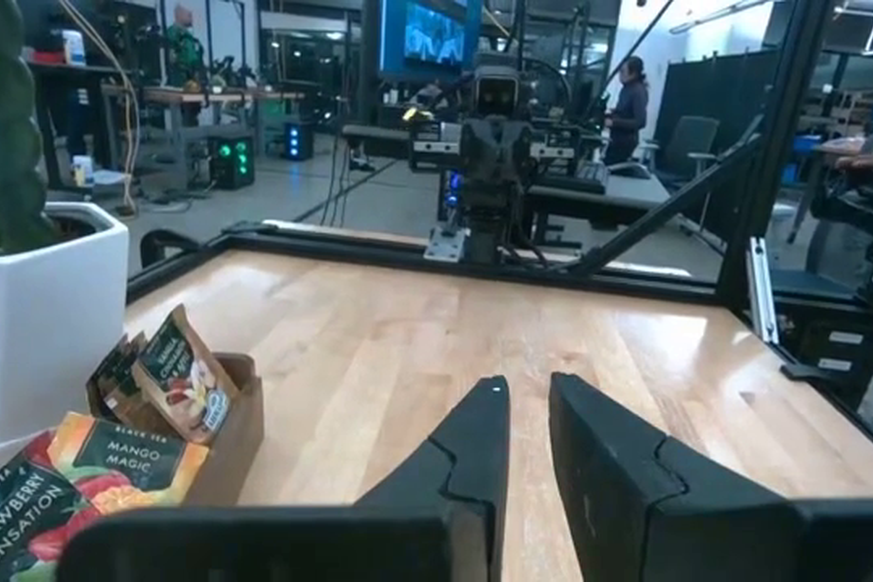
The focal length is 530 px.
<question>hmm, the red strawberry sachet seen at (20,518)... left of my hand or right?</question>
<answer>left</answer>
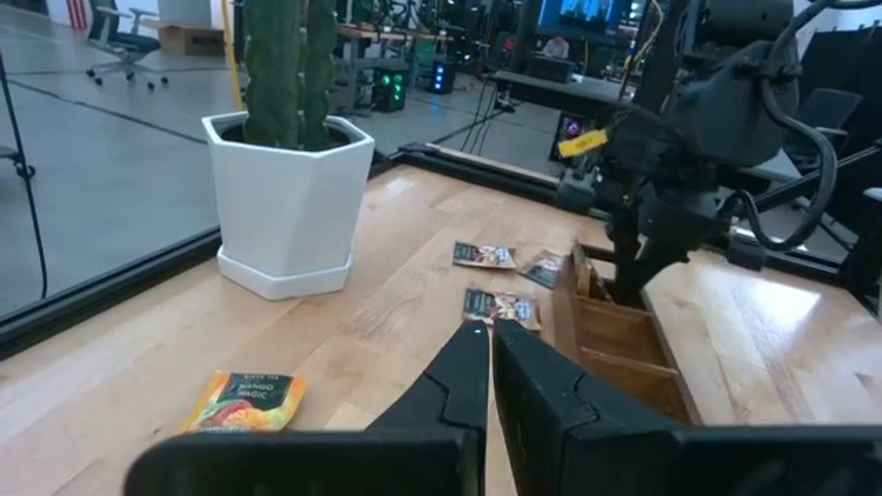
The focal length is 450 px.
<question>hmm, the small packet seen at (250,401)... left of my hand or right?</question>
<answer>left</answer>
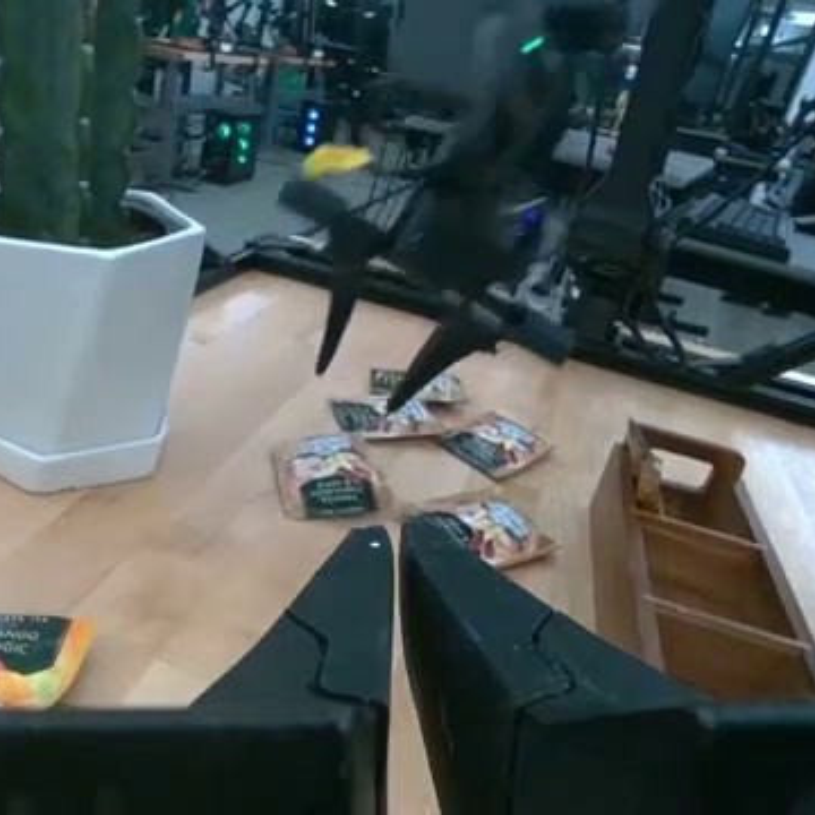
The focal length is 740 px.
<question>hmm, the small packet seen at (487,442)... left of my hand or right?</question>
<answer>right</answer>
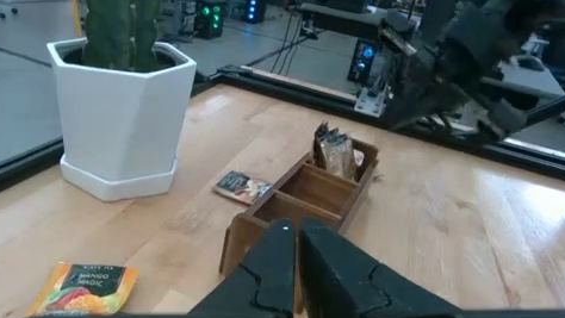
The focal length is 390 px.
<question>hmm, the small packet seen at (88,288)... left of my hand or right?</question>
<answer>left</answer>
